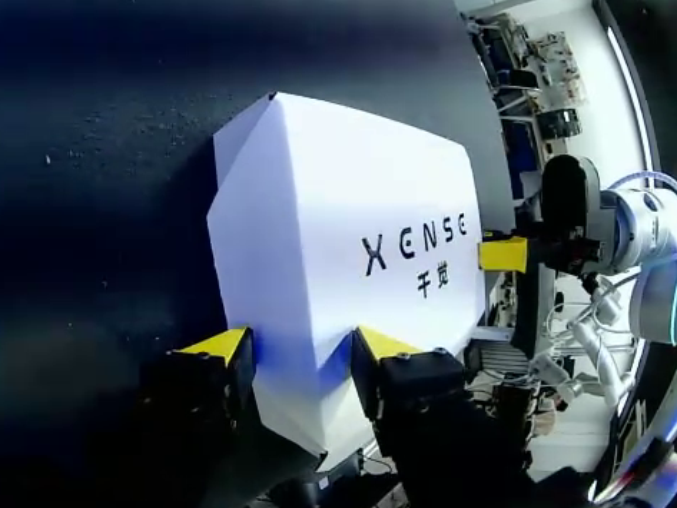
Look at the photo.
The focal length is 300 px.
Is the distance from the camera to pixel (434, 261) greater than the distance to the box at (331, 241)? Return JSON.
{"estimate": true}
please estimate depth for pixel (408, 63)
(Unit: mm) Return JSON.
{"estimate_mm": 254}
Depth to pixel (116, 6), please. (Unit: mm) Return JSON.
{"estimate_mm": 70}
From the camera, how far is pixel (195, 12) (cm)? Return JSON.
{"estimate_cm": 10.0}
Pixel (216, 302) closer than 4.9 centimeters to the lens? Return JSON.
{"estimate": false}
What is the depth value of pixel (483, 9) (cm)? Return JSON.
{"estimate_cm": 292.8}
